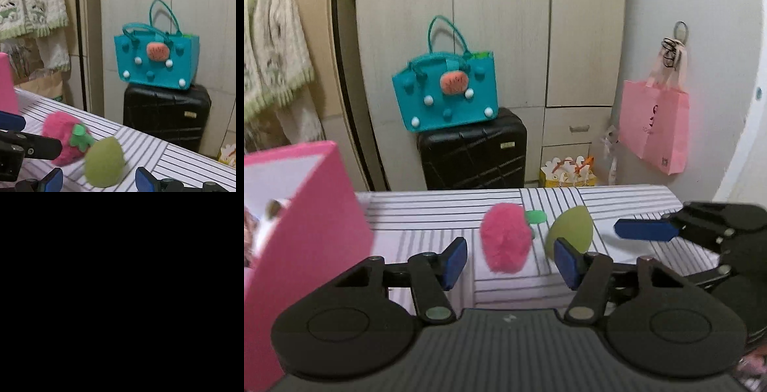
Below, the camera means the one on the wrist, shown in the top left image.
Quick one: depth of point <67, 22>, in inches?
~41.4 inches
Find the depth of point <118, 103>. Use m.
~1.090 meters
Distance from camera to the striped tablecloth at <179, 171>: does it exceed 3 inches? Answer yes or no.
Yes
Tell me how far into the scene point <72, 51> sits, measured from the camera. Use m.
~1.240 meters
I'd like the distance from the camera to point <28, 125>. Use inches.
~10.8 inches
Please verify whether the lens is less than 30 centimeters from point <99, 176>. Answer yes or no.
Yes
